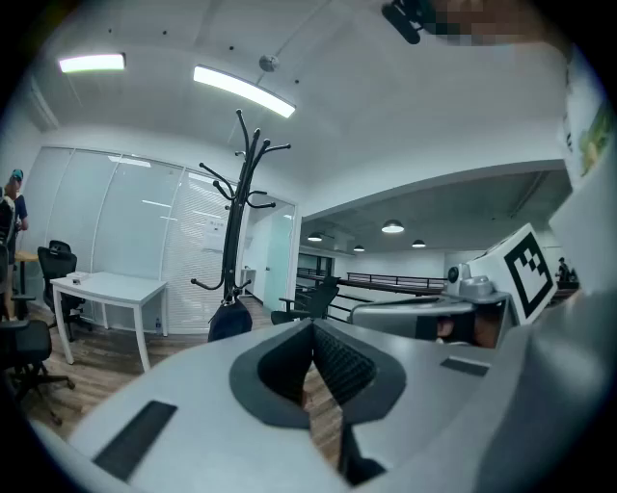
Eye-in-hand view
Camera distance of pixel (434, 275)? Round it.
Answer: 3.7 m
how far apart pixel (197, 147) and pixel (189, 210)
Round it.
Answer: 1.1 m
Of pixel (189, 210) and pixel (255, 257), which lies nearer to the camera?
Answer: pixel (189, 210)
